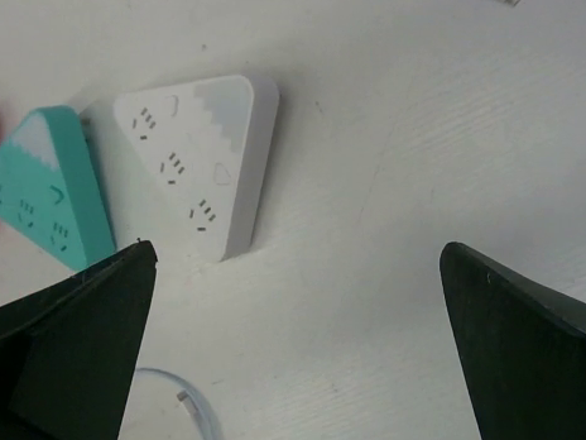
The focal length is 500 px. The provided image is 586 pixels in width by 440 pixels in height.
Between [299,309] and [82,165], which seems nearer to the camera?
[299,309]

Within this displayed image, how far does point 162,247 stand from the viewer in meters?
0.409

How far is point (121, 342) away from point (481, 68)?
0.892 feet

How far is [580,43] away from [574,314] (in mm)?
250

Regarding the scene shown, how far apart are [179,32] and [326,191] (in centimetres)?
17.4

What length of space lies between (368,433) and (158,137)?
0.258 meters

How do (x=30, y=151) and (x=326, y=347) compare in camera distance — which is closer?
(x=326, y=347)

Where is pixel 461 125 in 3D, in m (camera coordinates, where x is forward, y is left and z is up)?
(0.312, -0.108, 0.060)

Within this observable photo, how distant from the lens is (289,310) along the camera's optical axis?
369 millimetres

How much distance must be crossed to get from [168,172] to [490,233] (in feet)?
0.740

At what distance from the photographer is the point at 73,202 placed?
15.43 inches

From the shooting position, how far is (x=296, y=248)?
36.3cm

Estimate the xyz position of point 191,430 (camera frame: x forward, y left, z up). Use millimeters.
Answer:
(412, 83, -171)

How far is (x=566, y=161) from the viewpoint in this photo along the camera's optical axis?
29.1 cm

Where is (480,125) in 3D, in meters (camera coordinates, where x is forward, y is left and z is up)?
(0.308, -0.118, 0.059)

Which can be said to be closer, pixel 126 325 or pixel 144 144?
pixel 126 325

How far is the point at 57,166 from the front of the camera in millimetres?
388

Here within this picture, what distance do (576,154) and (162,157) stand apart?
0.274 meters

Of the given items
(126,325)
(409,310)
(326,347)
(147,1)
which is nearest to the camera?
(126,325)

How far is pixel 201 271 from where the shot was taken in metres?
0.396

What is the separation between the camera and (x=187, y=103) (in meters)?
0.340

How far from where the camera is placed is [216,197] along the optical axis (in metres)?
0.343

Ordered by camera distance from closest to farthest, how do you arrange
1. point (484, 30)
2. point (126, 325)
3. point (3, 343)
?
point (3, 343)
point (126, 325)
point (484, 30)
